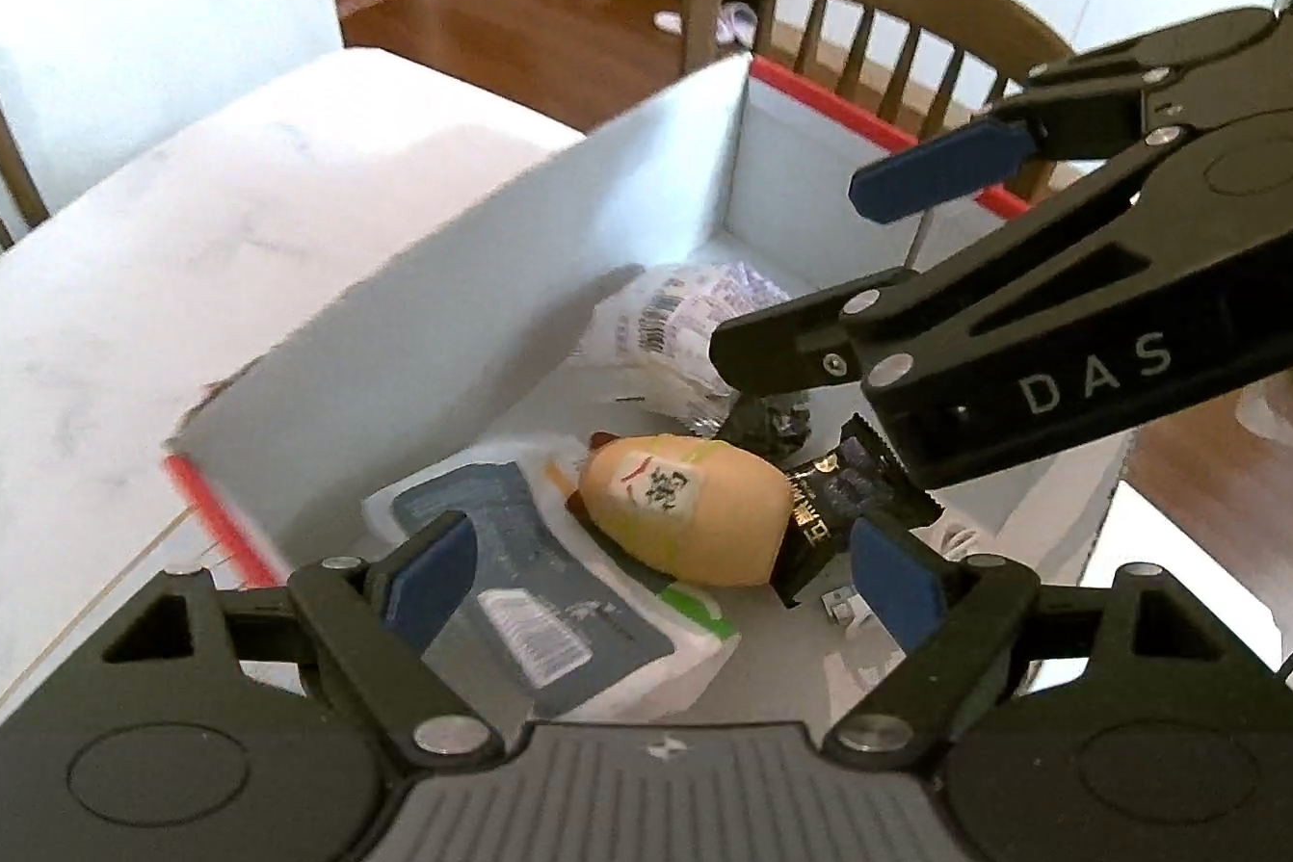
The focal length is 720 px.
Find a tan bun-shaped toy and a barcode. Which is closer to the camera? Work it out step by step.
Tan bun-shaped toy: at (700, 509), depth ~ 22.5 cm
Barcode: at (529, 627), depth ~ 19.3 cm
Comparison: 19.3 < 22.5
Closer: barcode
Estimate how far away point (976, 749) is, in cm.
5.3
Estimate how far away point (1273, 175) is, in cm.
7.5
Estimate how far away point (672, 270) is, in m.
0.302
